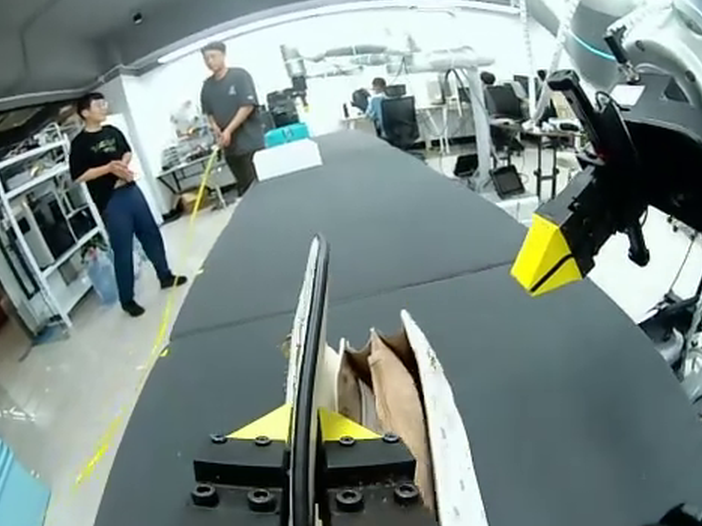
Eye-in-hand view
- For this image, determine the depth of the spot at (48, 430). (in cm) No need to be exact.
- 114 cm
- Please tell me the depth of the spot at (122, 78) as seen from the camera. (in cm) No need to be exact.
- 373 cm
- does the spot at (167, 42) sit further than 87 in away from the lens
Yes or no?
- Yes
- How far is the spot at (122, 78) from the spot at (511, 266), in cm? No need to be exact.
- 611 cm
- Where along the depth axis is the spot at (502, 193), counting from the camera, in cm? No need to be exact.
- 212 cm
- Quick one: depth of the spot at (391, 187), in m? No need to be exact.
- 0.96 m
